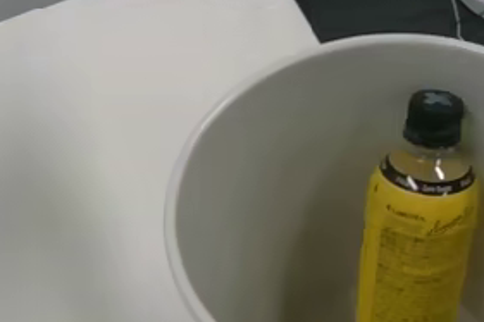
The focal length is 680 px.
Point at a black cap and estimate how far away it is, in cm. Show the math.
Position in the image: (431, 119)
Endpoints: (429, 147), (440, 89)
Size in pixels = √((440 − 429)² + (147 − 89)²) = 59 px
True size ≈ 3.2 cm
Distance from the camera = focal length × true size / size in pixels = 680 × 3.2 / 59 = 36.9 cm
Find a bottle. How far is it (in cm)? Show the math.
Position in the image: (421, 216)
Endpoints: (364, 236), (469, 247)
Size in pixels = √((469 − 364)² + (247 − 236)²) = 106 px
True size ≈ 6.1 cm
Distance from the camera = focal length × true size / size in pixels = 680 × 6.1 / 106 = 39.1 cm
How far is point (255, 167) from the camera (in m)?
0.39
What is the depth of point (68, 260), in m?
0.60
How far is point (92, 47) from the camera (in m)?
0.75
